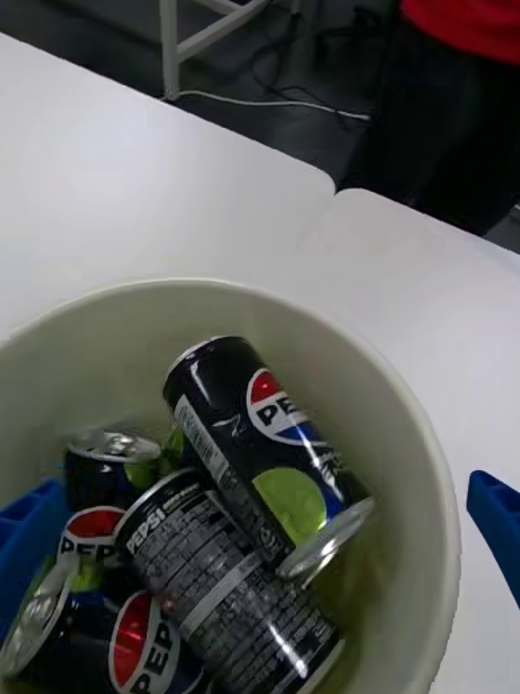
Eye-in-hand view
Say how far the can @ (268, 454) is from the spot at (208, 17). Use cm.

Around 235.5 centimetres

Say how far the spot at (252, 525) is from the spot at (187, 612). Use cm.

Around 4.3 centimetres

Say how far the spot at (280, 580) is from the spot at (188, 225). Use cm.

Around 45.6 centimetres

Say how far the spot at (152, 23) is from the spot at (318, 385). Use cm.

Around 230.4 centimetres

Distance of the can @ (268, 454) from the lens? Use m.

Around 0.223 metres

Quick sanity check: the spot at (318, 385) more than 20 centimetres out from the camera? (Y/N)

Y

